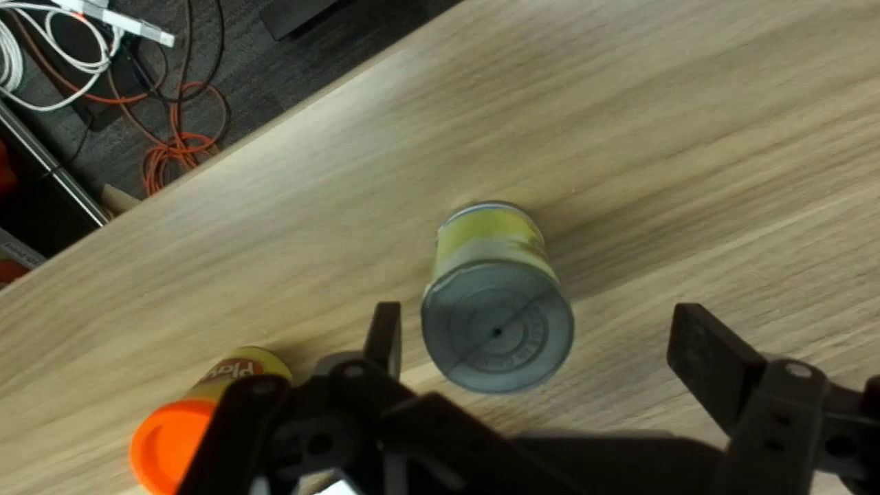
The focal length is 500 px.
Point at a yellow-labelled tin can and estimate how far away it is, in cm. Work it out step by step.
Location: (496, 310)
Edges: (423, 327), (555, 275)
Span in pixels = √((555 - 423)² + (327 - 275)²) = 142 px
Physical span ≈ 4.2 cm
Depth = focal length · physical span / span in pixels = 500 · 4.2 / 142 = 14.8 cm
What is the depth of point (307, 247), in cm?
21.4
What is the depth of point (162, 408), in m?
0.186
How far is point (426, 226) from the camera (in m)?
0.207
